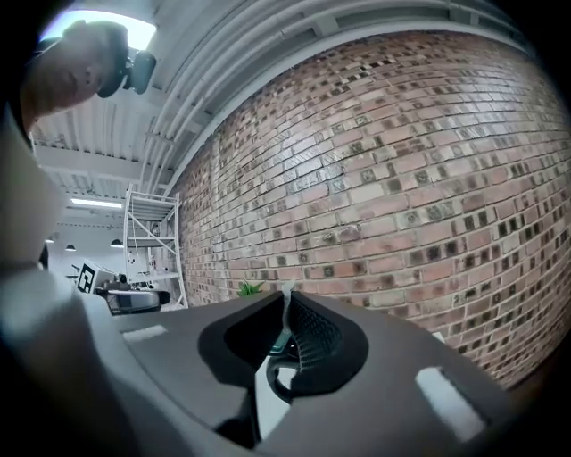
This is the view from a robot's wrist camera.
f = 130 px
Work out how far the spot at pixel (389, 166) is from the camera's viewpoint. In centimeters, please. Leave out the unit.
36.9
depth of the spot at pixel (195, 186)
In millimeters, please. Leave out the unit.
1188
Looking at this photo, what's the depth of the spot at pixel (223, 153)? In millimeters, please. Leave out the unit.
928
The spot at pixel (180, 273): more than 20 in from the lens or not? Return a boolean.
true
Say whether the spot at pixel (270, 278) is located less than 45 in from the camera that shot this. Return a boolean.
true
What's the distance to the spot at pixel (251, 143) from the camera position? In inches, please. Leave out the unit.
29.6
